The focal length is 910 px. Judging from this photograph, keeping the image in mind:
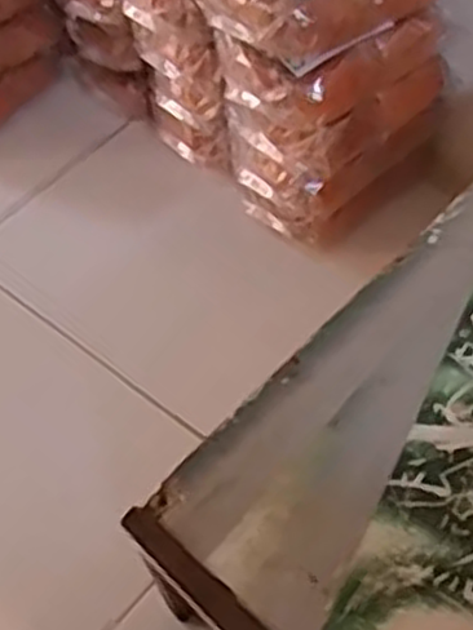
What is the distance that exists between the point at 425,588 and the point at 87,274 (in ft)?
1.789

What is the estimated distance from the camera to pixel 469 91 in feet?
2.726

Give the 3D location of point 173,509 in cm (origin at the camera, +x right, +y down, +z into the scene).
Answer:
(-3.8, 12.0, 58.1)

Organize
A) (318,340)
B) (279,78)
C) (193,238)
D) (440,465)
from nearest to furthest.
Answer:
(440,465) → (318,340) → (279,78) → (193,238)

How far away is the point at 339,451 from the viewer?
0.587 metres

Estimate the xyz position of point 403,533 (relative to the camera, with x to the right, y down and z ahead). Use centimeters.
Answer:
(10.1, 13.1, 55.2)

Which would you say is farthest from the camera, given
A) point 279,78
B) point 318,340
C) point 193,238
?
point 193,238

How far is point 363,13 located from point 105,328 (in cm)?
42.8

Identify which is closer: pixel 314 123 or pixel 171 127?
pixel 314 123

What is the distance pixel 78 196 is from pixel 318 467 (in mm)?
508

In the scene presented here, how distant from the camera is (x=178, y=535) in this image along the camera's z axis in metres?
0.572

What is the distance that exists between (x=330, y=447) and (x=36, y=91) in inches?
25.50

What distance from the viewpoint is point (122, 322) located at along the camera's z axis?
95.8 centimetres

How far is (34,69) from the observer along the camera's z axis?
103.8cm

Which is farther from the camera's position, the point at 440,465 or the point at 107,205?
the point at 107,205

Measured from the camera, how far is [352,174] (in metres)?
0.830

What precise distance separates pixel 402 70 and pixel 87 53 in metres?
0.386

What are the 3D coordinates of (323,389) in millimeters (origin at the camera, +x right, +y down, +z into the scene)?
(59, 49, 611)

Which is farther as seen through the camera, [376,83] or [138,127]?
[138,127]

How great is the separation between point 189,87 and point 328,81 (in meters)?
0.207

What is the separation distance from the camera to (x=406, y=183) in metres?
0.935

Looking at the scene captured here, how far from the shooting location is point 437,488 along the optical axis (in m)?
0.563

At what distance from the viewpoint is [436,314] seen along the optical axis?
63.1 centimetres
